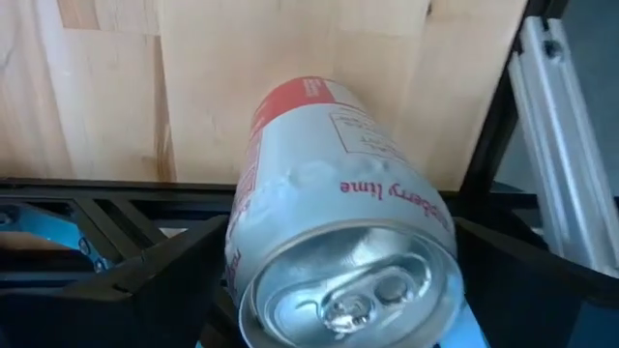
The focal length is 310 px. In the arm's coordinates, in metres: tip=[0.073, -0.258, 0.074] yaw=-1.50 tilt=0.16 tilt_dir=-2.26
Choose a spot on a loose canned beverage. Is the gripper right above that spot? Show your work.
Loose canned beverage: at (338, 222)
Where the gripper would land: (340, 231)
Offset right in the picture ≈ -0.008 m
Offset up in the picture ≈ 0.027 m
Picture right, in the arm's axes = (cos(yaw), sin(yaw)) = (cos(-1.50), sin(-1.50)) = (0.071, -0.997)
Picture up, in the arm's axes = (-sin(yaw), cos(yaw)) = (0.997, 0.071)
Move = offset right × picture right + offset up × picture up = -0.008 × (0.071, -0.997) + 0.027 × (0.997, 0.071) = (0.026, 0.010) m
Target = tip + move = (0.073, -0.258) + (0.026, 0.010) = (0.099, -0.248) m
Length of the move = √(0.026² + 0.010²) = 0.028 m
Lined up (within 0.02 m)? 0.028 ≥ 0.02, so no
